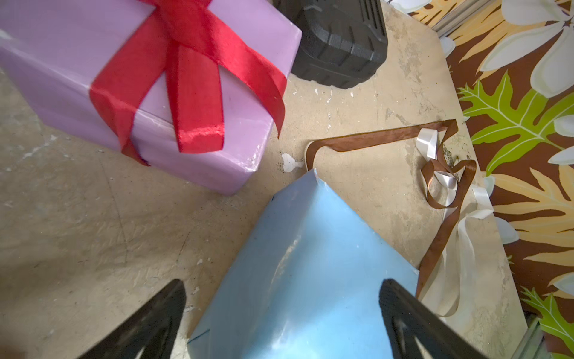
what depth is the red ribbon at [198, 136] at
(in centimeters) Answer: ~9.4 centimeters.
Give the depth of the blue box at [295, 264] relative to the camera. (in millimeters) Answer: ~122 millimeters.
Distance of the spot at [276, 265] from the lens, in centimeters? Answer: ~12.0 centimeters.
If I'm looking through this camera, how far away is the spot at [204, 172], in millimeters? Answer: ~140 millimeters.
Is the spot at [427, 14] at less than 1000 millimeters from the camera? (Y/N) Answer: Y.
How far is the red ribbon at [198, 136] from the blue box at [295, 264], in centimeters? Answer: ~8.6 centimeters.
